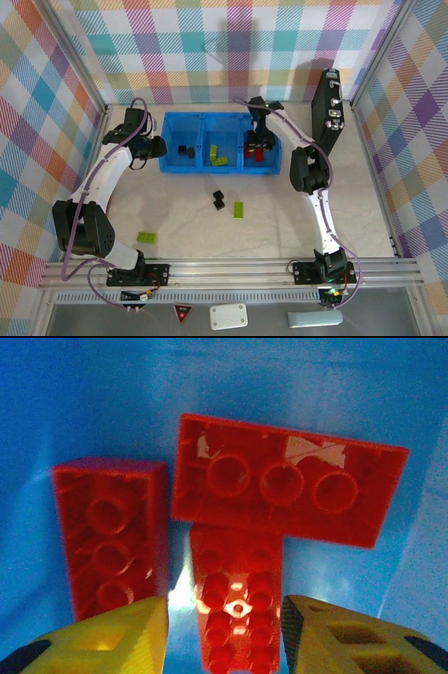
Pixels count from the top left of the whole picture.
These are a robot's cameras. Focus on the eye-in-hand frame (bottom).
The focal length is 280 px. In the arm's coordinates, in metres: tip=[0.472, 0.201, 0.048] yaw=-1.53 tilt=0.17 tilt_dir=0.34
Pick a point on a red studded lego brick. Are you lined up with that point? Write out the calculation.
Red studded lego brick: at (236, 600)
Where the gripper would land: (225, 604)
Offset right in the image ≈ 0.004 m
Offset up in the image ≈ -0.001 m
Image right, in the arm's axes = (cos(yaw), sin(yaw)) = (cos(-1.53), sin(-1.53)) = (0.041, -0.999)
Image up, in the arm's axes = (-sin(yaw), cos(yaw)) = (0.999, 0.041)
Move = offset right * image right + offset up * image up = 0.004 * (0.041, -0.999) + (-0.001) * (0.999, 0.041) = (-0.001, -0.004) m
Target = tip + move = (0.472, 0.201) + (-0.001, -0.004) = (0.471, 0.197) m
Distance to move = sqrt((-0.001)^2 + (-0.004)^2) = 0.004 m
Lined up (within 0.02 m)? 0.004 < 0.02, so yes
